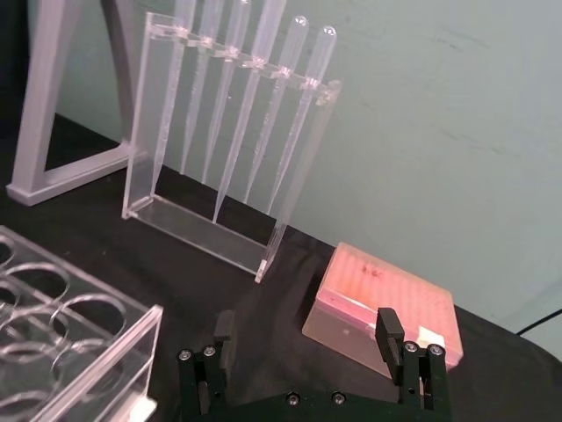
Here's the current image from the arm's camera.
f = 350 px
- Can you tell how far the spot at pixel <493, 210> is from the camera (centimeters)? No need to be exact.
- 63 cm.
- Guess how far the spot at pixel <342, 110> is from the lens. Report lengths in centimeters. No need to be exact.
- 63 cm.
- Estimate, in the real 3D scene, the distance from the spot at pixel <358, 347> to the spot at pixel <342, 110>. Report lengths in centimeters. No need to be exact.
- 46 cm.
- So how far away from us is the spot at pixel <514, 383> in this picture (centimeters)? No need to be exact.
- 33 cm.
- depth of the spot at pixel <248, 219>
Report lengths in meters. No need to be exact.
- 0.42 m.
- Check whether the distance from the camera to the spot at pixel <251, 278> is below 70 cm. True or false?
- True.
